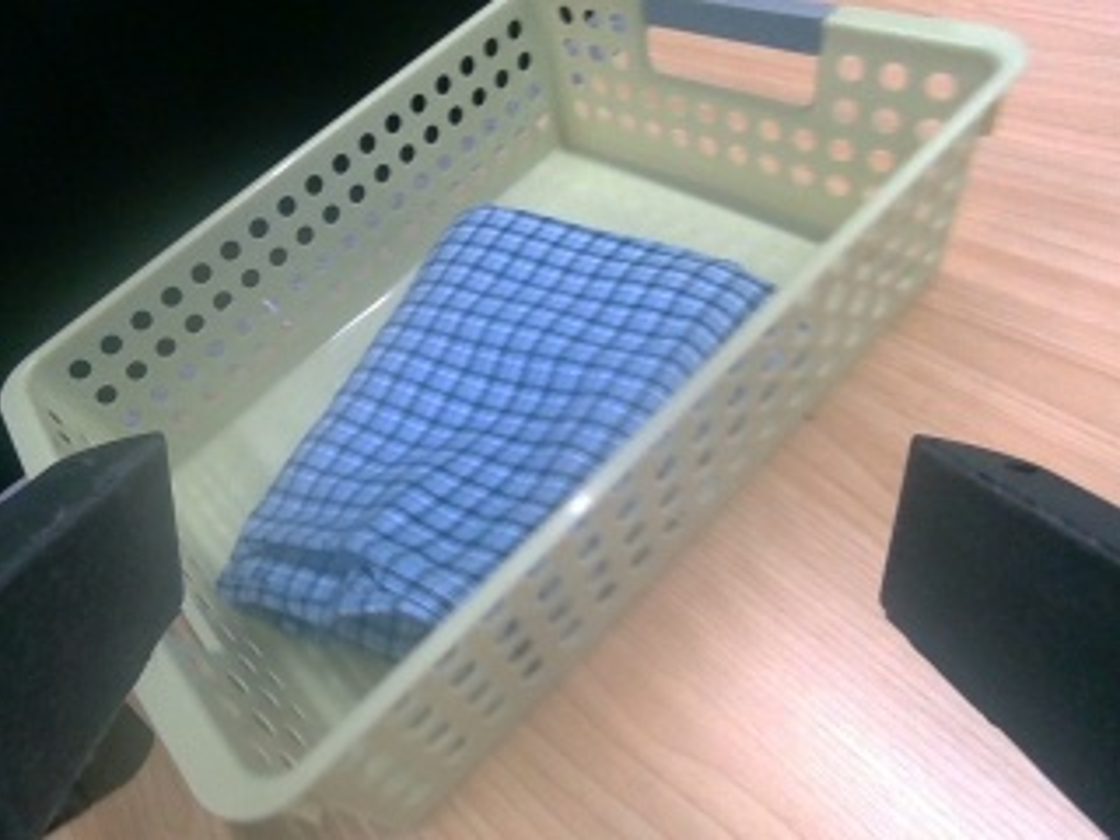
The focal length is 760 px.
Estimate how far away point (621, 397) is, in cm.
23.2
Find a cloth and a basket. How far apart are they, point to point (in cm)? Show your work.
Cloth: pixel (558, 323), depth ≈ 26.2 cm
Basket: pixel (537, 120), depth ≈ 37.5 cm
Gap across the image ≈ 11.5 cm
Depth gap = 37.5 - 26.2 = 11.3 cm
Straight-line distance = √(gap across the image² + depth gap²) = √(11.5² + 11.3²) = 16.1 cm
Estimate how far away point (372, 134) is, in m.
0.327
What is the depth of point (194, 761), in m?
0.166
